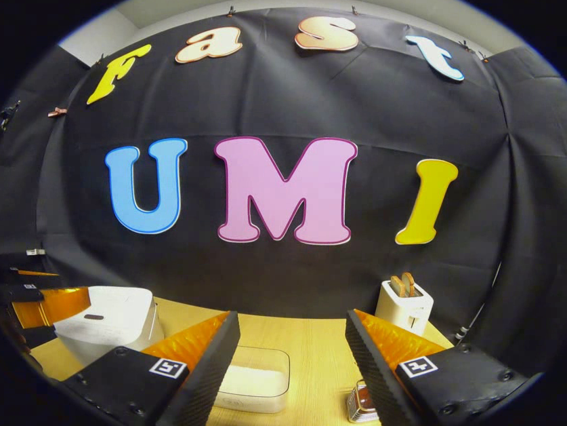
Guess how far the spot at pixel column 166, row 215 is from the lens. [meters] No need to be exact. That's 0.58 meters.
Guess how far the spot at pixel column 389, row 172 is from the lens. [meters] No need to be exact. That's 0.54 meters.
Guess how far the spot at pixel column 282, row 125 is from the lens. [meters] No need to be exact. That's 0.53 meters.
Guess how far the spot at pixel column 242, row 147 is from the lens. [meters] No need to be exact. That's 0.54 meters.
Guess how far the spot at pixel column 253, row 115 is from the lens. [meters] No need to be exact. That's 0.53 meters.
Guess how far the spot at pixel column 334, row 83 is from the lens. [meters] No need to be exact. That's 0.50 meters.
